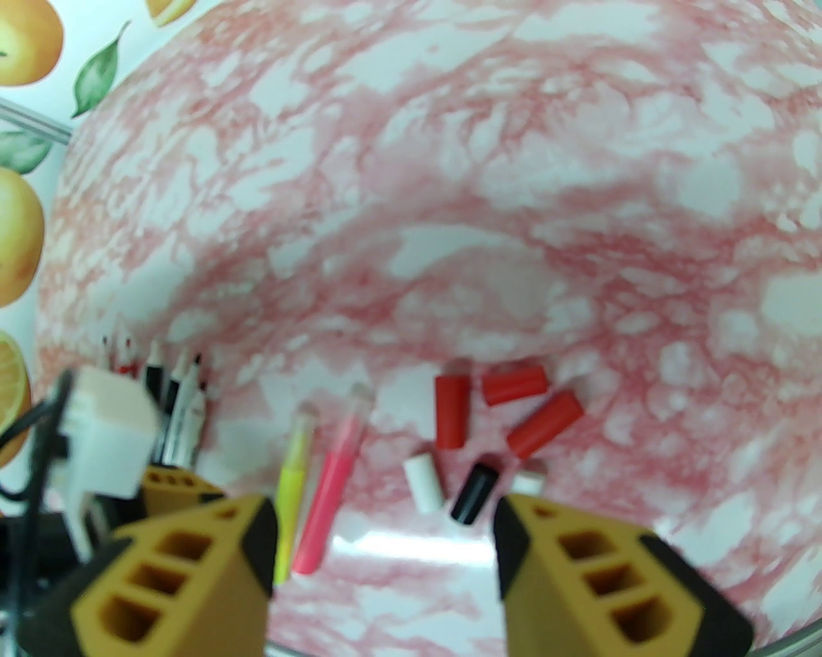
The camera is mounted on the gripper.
[request] Suppose a coordinate system puts the yellow pen located at (292, 475) at a higher x than the black cap located at (478, 487). Toward which image side, right or left, does x increase?
[reply] Left
[request] If the image is given a quarter turn counterclockwise, would the pink pen located at (338, 466) end up below or above the red cap located at (560, 411)?
[reply] Below
[request] If an object at the centre and the red cap located at (560, 411) were listed from right to left, would the red cap located at (560, 411) be listed after or before the centre object?
[reply] Before
[request] If the arms must not cross, with one working from the image's left and the other from its right, which object goes to the right arm, the white cap located at (420, 473) or the yellow pen located at (292, 475)?
[reply] The white cap
[request] Does a tool sliding straight from the black cap located at (478, 487) to the pink pen located at (338, 466) move toward the image's right edge?
[reply] No
